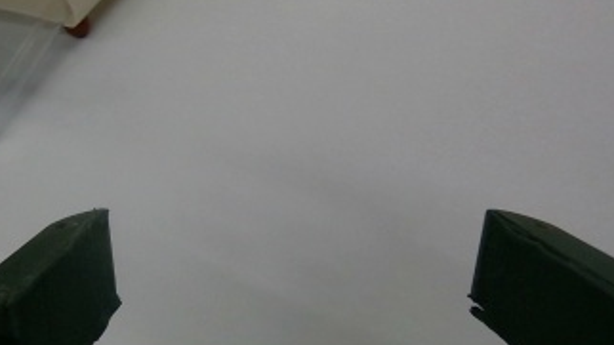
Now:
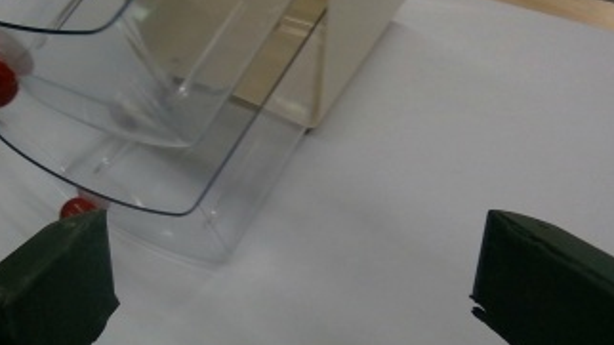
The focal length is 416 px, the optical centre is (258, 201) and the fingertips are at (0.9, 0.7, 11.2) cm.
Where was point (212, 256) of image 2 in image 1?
out of view
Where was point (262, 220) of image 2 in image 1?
[28, 106]
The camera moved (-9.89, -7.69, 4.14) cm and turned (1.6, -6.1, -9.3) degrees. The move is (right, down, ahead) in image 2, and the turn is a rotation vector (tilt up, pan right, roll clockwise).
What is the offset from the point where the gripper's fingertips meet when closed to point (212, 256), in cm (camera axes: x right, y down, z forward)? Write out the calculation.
In image 1: out of view, so can't triangulate
Depth by eye ≈ 20.3 cm
Right of the camera = (x - centre x) × depth / focal length = (212 - 258) × 20.3 / 416 = -2.2 cm
Down from the camera = (y - centre y) × depth / focal length = (256 - 201) × 20.3 / 416 = 2.7 cm
From the fingertips = (right, down, depth) - fingertips = (-2.2, 2.7, 20.3) - (0.9, 0.7, 11.2) = (-3.1, 2.0, 9.1) cm
Is that point where the fingertips would close? no
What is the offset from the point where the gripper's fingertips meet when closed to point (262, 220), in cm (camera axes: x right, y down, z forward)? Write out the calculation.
In image 1: (28, 106)
Lens distortion: small
With the camera's turn undone = (28, 106) rotated by (-1.6, 6.1, 9.3) degrees = (100, 92)
Shift in x = 100 - 262 = -162 px
Pixels from centre = 100 - 258 = -158 px
Depth = (focal length × move right - pixels from centre × move ahead) / shift = (416 × (-9.89) - (-158) × 4.14) / (-162) = (-4114.24 - (-654.12)) / (-162) = -3460.12 / (-162) = 21.4 cm
Right of the camera = (x - centre x) × depth / focal length = (262 - 258) × 21.4 / 416 = 0.2 cm
Down from the camera = (y - centre y) × depth / focal length = (220 - 201) × 21.4 / 416 = 1.0 cm
From the fingertips = (right, down, depth) - fingertips = (0.2, 1.0, 21.4) - (0.9, 0.7, 11.2) = (-0.7, 0.3, 10.2) cm
Is that point where the fingertips would close? no
